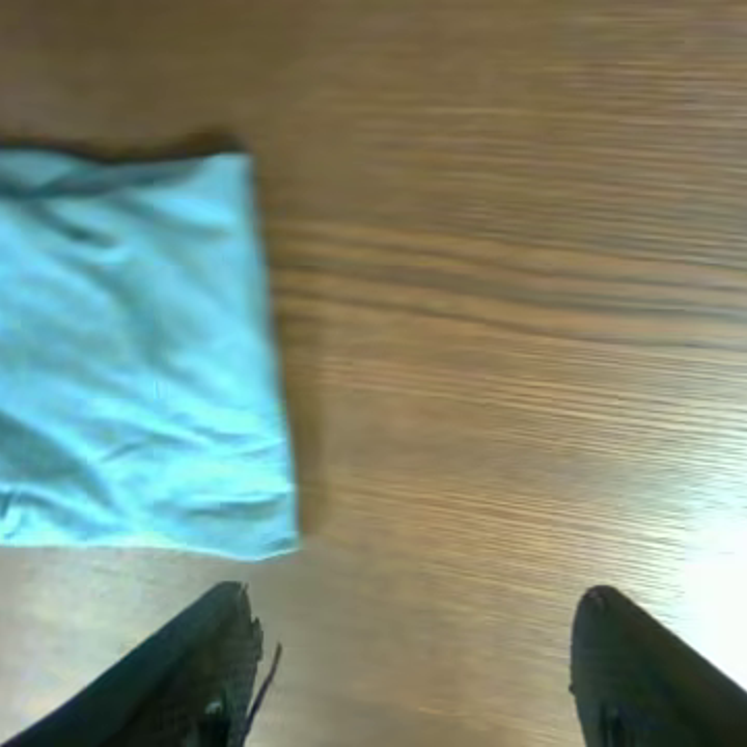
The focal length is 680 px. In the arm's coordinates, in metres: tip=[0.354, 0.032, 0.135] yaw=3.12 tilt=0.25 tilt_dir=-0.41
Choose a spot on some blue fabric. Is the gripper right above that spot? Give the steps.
Blue fabric: pixel (15, 335)
Going straight down, the gripper lands at: (514, 336)
Error right in the image: about -0.196 m
Error up in the image: about -0.009 m
Image right, in the arm's axes = (cos(yaw), sin(yaw)) = (cos(3.12), sin(3.12)) = (-1.000, 0.022)
Image up, in the arm's axes = (-sin(yaw), cos(yaw)) = (-0.022, -1.000)
Move = error right * image right + error up * image up = -0.196 * (-1.000, 0.022) + (-0.009) * (-0.022, -1.000) = (0.196, 0.005) m
Target = tip + move = (0.354, 0.032) + (0.196, 0.005) = (0.550, 0.037) m
Distance to move = sqrt(0.196^2 + 0.005^2) = 0.196 m
Lined up (within 0.02 m)? 0.196 >= 0.02, so no
